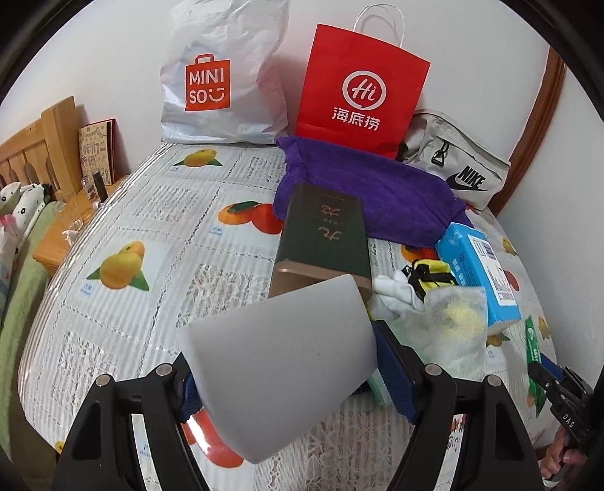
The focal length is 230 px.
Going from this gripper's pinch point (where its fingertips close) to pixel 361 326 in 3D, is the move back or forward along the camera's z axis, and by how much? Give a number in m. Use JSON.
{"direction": "back", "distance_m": 0.028}

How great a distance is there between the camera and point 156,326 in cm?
17.2

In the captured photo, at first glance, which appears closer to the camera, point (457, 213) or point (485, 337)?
point (485, 337)

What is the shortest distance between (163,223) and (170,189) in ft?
0.246

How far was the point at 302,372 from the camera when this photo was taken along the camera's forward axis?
0.085 metres

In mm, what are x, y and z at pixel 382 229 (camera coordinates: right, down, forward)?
(108, -43, 284)

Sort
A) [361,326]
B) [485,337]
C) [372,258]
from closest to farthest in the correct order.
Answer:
[361,326] < [485,337] < [372,258]

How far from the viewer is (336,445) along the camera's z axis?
5.52 inches

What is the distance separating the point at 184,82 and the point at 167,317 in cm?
37.6

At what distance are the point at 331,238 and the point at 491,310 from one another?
8.20 inches

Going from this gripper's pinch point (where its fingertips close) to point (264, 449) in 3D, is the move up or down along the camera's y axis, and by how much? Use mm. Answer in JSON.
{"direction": "down", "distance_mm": 36}

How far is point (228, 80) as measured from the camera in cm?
26.9

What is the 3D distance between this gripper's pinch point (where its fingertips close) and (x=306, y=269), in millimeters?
50

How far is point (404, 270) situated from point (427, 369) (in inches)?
7.71

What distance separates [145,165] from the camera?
0.318 m

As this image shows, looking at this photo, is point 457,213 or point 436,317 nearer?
point 436,317

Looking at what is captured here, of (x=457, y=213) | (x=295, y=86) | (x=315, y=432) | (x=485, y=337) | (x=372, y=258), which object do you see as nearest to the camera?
(x=315, y=432)

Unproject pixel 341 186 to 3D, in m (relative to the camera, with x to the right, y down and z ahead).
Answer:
(0.070, -0.123, 0.359)

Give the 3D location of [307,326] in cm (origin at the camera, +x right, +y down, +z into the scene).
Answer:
(0.4, 2.6, 9.2)

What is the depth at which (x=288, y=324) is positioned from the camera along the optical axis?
9.0cm

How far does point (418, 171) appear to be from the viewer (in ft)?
1.399

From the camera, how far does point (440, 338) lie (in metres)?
0.177

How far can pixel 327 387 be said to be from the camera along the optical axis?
0.287 ft

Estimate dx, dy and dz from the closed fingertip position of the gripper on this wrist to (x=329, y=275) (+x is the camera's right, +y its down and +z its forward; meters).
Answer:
(0.023, -0.025, 0.039)

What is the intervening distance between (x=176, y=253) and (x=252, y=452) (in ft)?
0.690

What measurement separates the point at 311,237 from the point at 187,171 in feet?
0.855
